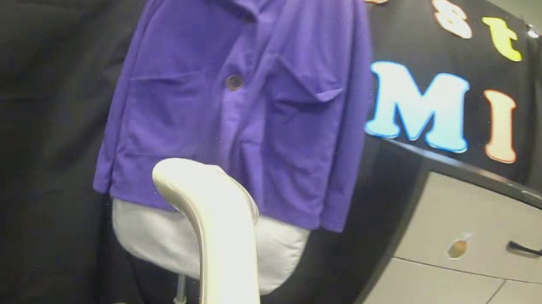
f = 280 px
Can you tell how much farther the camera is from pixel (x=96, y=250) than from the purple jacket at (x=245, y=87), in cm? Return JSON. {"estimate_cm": 54.3}
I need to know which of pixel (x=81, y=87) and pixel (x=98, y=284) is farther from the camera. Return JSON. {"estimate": "pixel (x=98, y=284)"}
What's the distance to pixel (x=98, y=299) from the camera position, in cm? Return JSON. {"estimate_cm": 90.6}
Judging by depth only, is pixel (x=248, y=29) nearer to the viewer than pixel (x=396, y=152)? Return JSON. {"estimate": true}
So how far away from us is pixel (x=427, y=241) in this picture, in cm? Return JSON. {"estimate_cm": 33.1}
